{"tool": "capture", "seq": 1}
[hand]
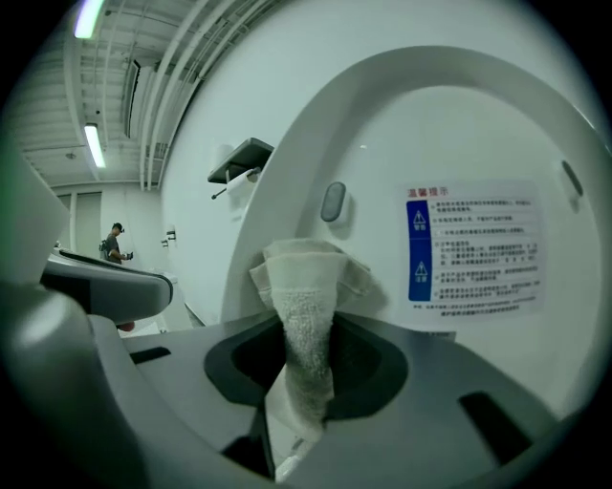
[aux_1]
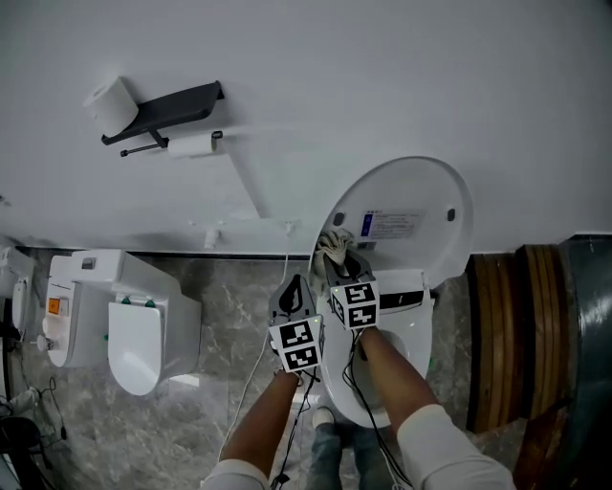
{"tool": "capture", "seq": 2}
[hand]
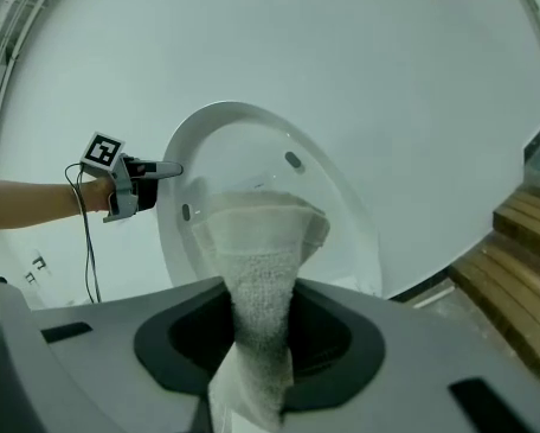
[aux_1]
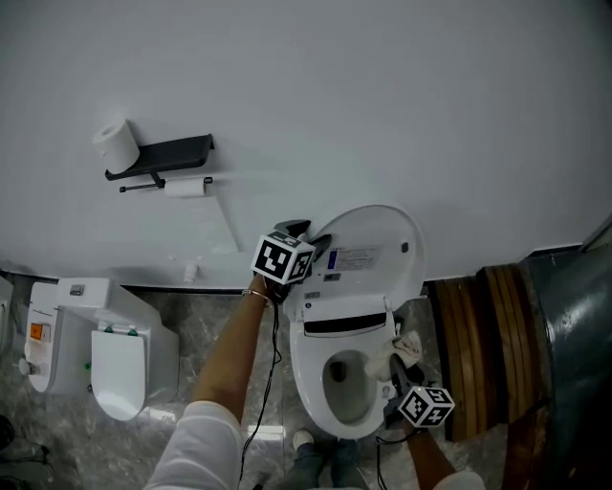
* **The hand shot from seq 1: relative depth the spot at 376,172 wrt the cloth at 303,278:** 3.5 cm
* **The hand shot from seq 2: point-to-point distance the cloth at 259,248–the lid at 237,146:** 33.8 cm
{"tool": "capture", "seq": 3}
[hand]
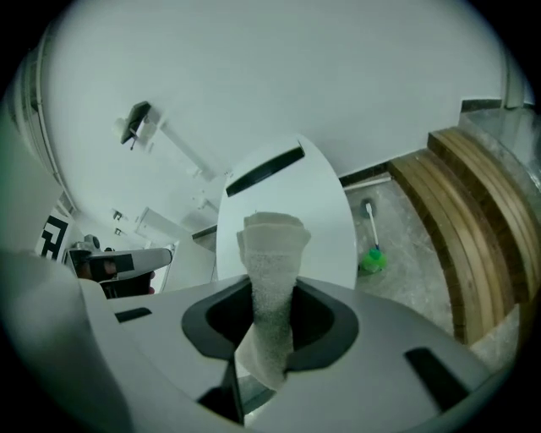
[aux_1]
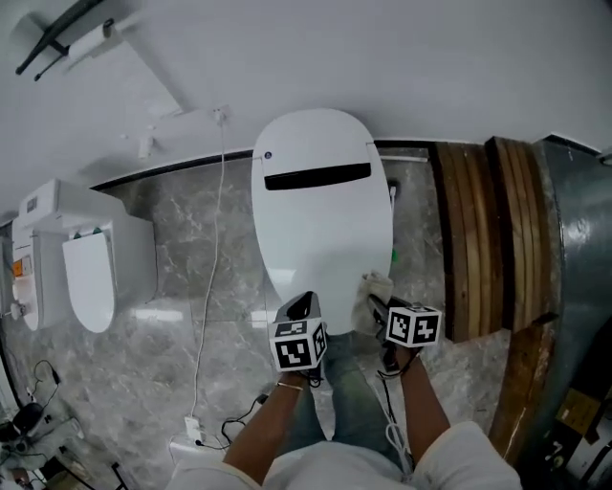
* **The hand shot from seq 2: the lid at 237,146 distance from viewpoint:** 37.1 cm
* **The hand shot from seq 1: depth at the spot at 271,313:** 9.0 cm
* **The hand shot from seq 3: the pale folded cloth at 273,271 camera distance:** 8.3 cm
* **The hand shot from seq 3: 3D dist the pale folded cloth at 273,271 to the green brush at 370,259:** 48.2 cm
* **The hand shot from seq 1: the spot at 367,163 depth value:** 12.1 cm
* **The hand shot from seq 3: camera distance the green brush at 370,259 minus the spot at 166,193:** -49.0 cm
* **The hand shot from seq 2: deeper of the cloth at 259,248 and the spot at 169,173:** The spot at 169,173
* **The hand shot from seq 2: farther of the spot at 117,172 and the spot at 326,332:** The spot at 117,172
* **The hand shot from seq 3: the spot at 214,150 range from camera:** 61.7 cm
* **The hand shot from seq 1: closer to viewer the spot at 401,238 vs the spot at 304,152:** The spot at 401,238
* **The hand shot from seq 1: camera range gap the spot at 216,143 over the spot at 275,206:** 46.1 cm
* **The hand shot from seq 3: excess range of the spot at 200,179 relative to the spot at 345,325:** 73.9 cm
